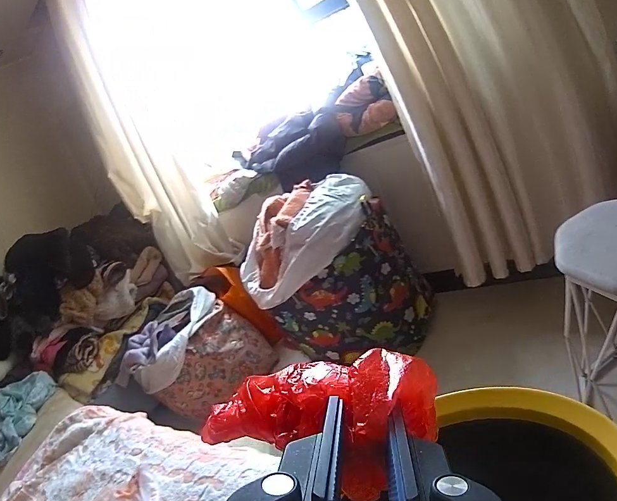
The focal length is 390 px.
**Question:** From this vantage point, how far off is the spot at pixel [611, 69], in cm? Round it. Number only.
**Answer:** 73

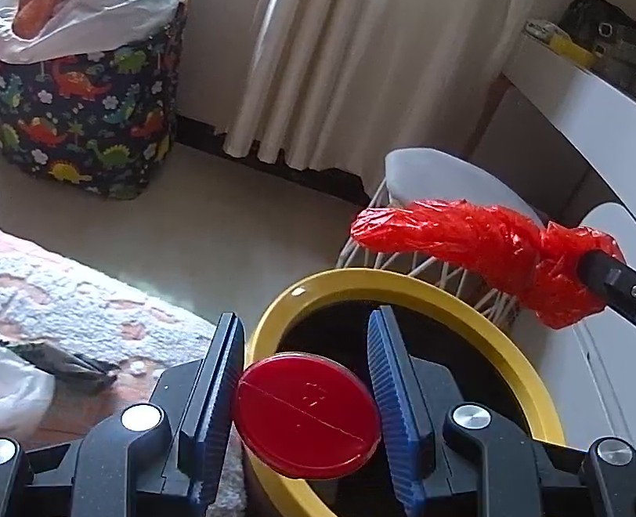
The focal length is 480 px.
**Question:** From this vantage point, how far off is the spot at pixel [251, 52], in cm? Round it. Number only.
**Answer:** 122

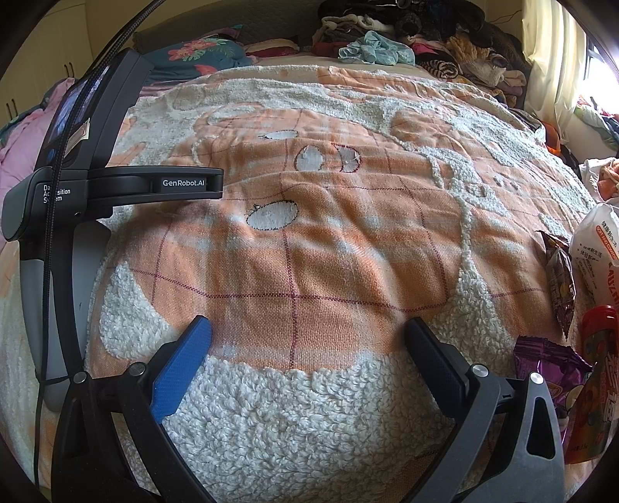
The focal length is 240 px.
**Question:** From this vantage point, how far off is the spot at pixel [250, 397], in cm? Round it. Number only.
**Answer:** 8

